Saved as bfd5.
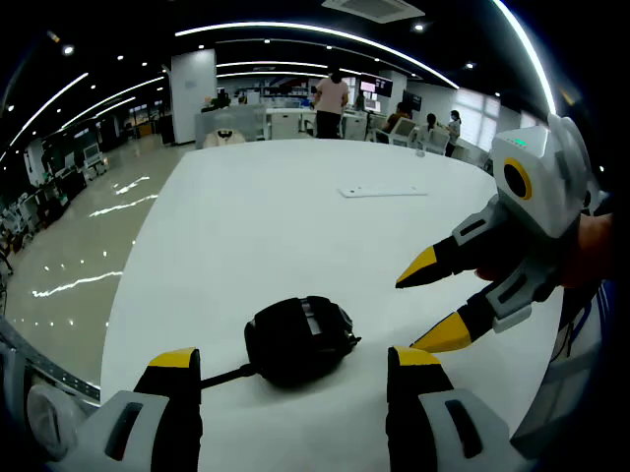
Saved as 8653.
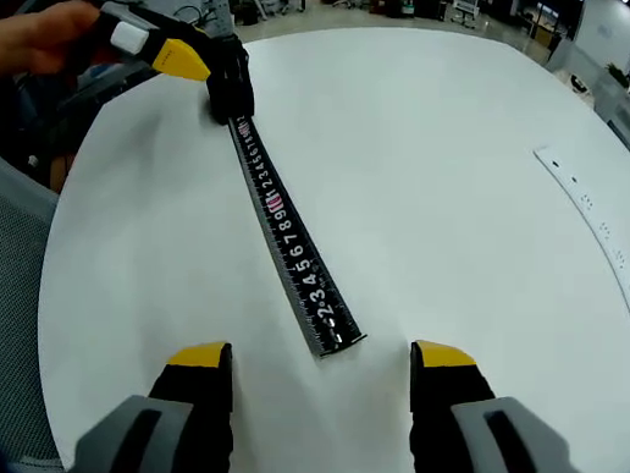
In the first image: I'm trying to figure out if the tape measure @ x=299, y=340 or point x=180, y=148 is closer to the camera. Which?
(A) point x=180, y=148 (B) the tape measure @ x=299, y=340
(B) the tape measure @ x=299, y=340
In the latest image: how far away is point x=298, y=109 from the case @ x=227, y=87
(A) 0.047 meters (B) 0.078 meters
(B) 0.078 meters
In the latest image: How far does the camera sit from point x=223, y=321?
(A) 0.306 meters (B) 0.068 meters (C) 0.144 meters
(C) 0.144 meters
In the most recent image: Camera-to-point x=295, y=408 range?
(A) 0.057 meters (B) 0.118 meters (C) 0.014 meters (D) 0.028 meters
(B) 0.118 meters
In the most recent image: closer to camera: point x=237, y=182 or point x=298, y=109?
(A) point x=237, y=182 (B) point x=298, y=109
(A) point x=237, y=182
